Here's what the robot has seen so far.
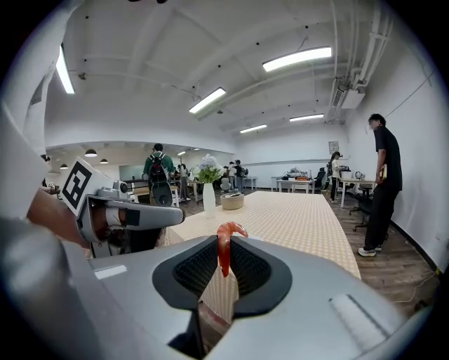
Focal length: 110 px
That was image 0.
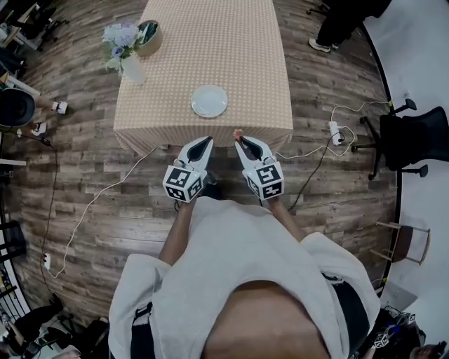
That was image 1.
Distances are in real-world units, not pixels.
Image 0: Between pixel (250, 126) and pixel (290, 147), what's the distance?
The distance is about 2.19 m.

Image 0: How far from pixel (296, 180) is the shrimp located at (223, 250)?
Looks like 2.83 m.

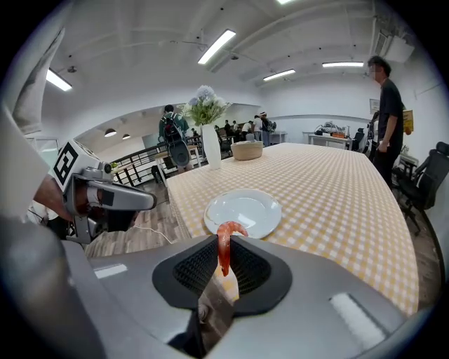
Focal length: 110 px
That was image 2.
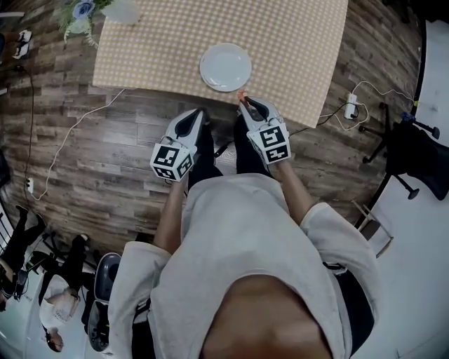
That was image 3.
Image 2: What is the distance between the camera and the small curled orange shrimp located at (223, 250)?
Maybe 0.10 m.

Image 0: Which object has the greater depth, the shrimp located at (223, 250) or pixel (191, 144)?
Pixel (191, 144) is more distant.

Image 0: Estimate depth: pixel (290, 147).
About 4.47 m.

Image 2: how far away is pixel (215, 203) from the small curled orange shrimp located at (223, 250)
Looks like 0.15 m.

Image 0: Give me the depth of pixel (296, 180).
Its depth is about 2.32 m.

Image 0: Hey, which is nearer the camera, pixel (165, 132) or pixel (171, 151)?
Pixel (165, 132) is closer to the camera.

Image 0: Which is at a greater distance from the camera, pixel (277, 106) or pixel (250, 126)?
Pixel (250, 126) lies farther out.

